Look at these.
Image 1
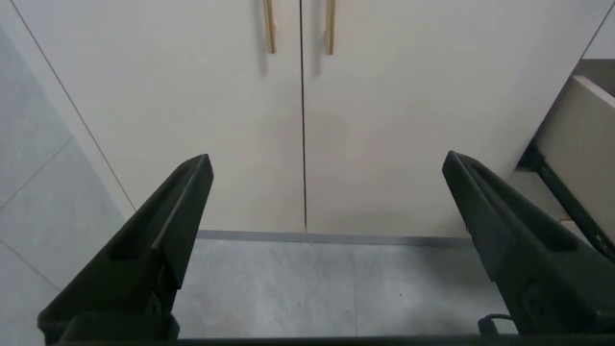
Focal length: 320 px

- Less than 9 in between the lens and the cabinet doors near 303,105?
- no
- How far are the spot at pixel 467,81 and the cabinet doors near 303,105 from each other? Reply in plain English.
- approx 10.1 in
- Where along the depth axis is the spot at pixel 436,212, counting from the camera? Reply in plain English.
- I'd say 26.9 in.
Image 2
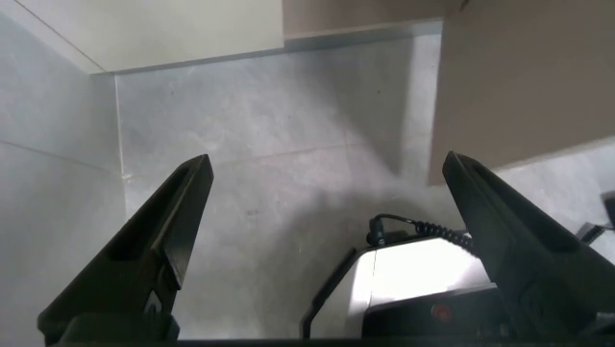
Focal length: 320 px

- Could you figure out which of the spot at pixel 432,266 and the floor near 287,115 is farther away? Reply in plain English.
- The farther one is the floor near 287,115.
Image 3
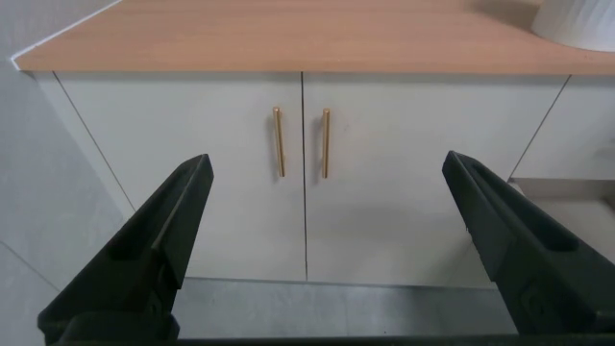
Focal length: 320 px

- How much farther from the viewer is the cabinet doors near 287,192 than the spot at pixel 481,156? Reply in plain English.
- 3.6 in farther.
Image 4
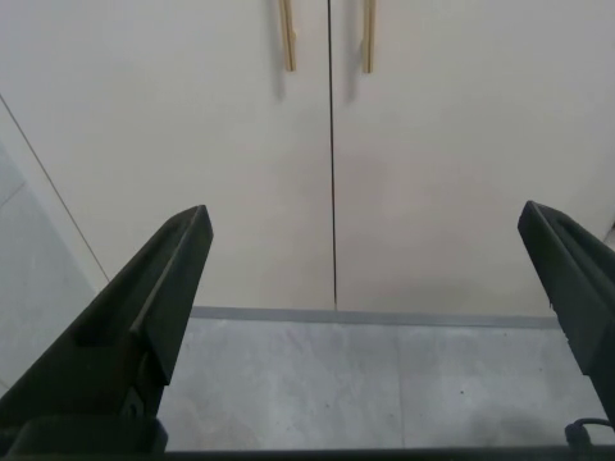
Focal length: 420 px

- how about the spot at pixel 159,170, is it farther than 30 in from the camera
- no
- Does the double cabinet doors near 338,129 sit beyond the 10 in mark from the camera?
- yes
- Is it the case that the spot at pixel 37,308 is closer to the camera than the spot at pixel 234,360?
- yes
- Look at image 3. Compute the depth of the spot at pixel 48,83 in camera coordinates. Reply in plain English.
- Close to 20.2 in.
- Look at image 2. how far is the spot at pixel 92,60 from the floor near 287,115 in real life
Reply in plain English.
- roughly 16.9 in
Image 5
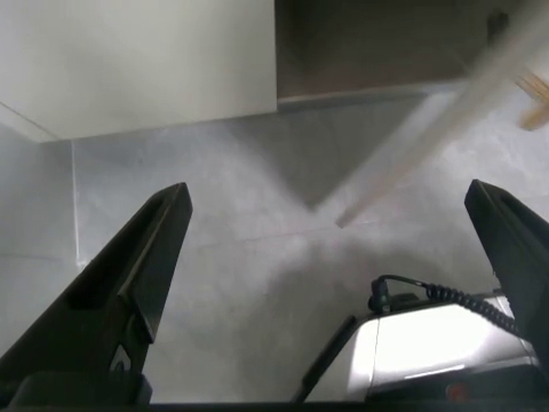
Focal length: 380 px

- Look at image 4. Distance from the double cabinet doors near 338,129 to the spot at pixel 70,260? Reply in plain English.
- Straight line: 19.5 in.
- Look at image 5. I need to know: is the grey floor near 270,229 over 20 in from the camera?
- yes
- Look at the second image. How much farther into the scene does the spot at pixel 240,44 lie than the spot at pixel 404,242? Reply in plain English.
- Estimated 6.4 in.
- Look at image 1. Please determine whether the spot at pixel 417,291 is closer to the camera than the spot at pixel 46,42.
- no
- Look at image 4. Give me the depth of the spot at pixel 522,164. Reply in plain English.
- It's roughly 20.1 in from the lens.
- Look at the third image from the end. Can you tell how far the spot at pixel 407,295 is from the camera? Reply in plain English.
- 38.7 in from the camera.
